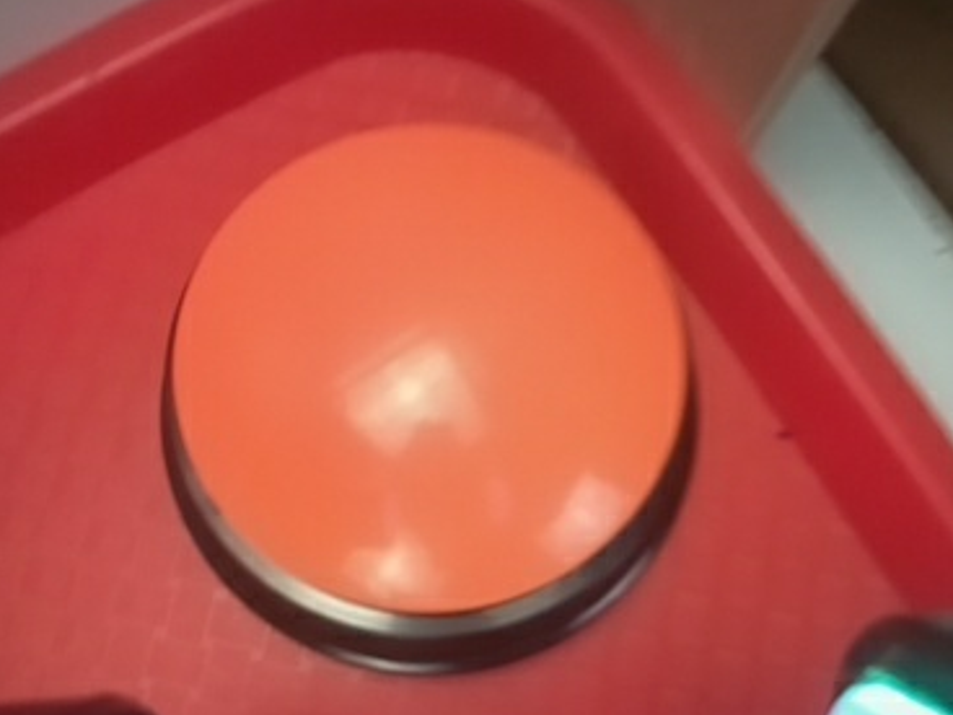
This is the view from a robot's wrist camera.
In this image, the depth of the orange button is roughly 0.113 m.
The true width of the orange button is 0.070 m.
